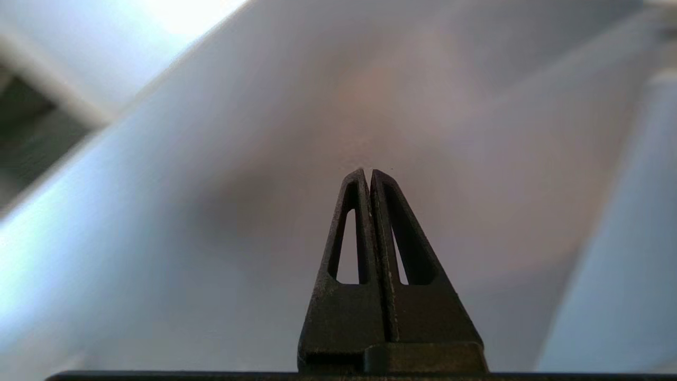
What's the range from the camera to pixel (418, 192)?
I'd say 51.8 centimeters.

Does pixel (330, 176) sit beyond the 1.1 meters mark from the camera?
No.

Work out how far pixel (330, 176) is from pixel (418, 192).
~13.6 centimeters

